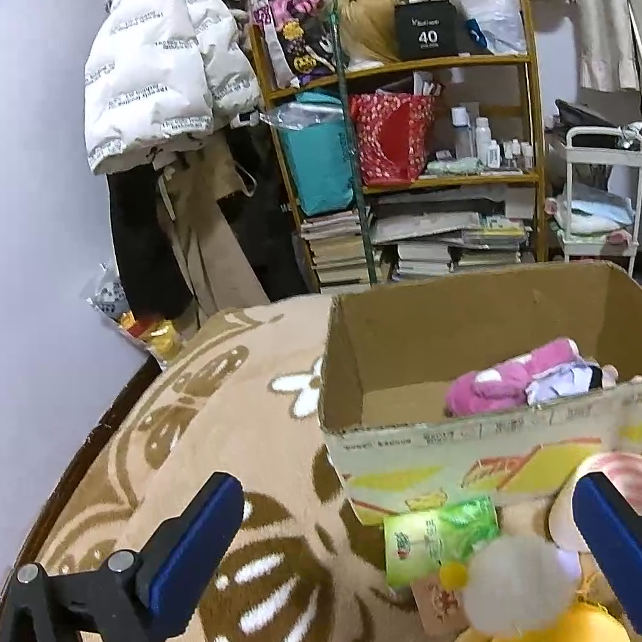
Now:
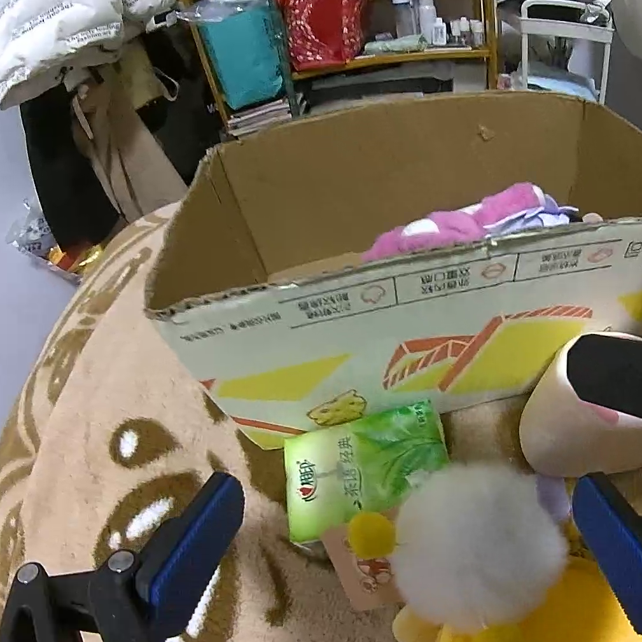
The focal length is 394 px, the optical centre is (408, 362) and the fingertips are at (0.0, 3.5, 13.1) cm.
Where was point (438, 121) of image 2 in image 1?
[502, 287]
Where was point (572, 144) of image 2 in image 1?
[601, 301]
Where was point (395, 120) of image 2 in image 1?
[471, 287]
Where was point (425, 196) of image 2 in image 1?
[490, 343]
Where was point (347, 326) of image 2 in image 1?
[448, 449]
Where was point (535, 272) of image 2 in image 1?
[563, 419]
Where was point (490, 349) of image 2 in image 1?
[532, 465]
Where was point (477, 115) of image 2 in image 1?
[531, 282]
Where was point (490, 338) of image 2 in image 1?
[532, 458]
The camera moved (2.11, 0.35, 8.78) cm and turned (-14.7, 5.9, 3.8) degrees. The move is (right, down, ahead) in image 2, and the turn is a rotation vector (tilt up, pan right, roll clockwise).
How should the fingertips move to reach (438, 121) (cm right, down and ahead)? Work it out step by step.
Match in image 1: (502, 287)
Lens distortion: too large to triangulate
Depth by eye ≈ 20.7 cm
Right of the camera ≈ 1.8 cm
Down from the camera ≈ -14.7 cm
Offset = (right, down, depth) - fingertips = (1.8, -14.7, 20.7) - (0.0, 3.5, 13.1) = (1.8, -18.2, 7.6) cm
Is that point where the fingertips would close? no
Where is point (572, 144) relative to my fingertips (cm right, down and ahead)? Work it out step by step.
Match in image 1: (601, 301)
Lens distortion: too large to triangulate
Depth by eye ≈ 23.0 cm
Right of the camera ≈ 11.7 cm
Down from the camera ≈ -15.4 cm
Offset = (right, down, depth) - fingertips = (11.7, -15.4, 23.0) - (0.0, 3.5, 13.1) = (11.7, -18.9, 9.9) cm
Is that point where the fingertips would close? no
